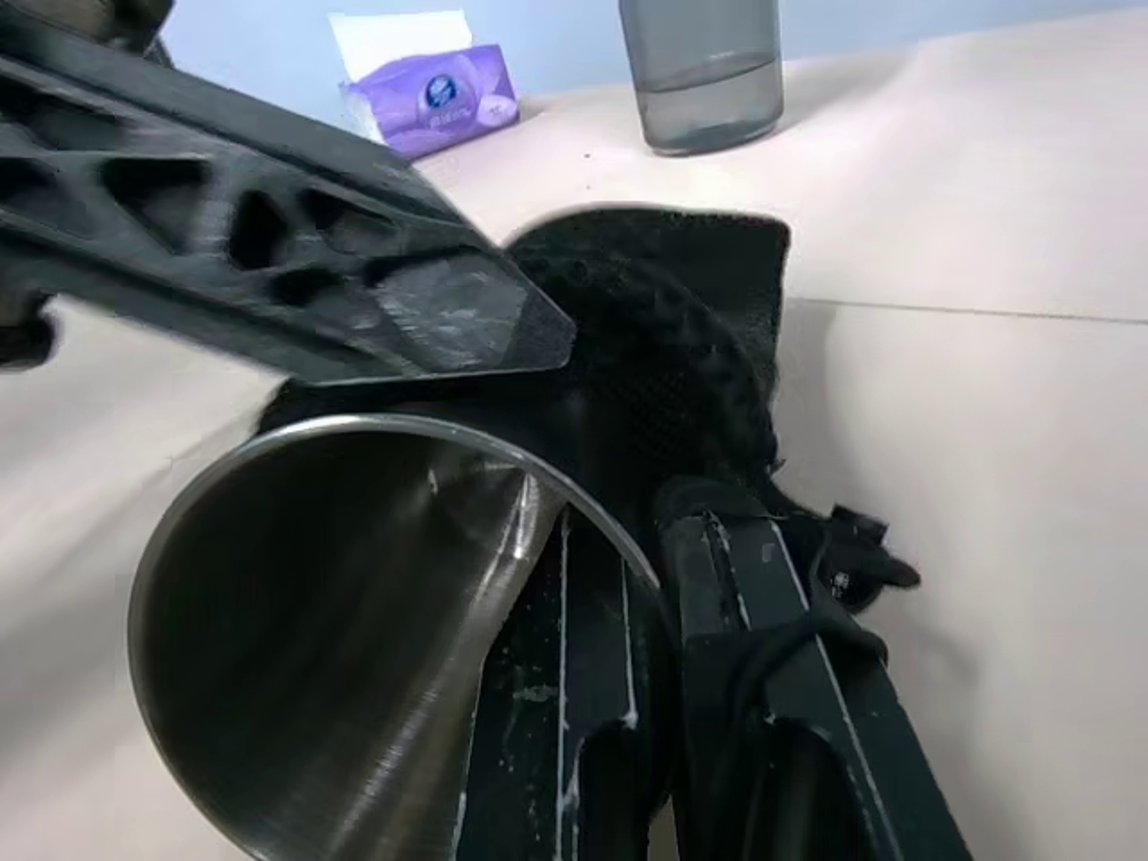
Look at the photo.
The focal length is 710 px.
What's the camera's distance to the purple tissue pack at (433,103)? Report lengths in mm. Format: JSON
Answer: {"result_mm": 557}
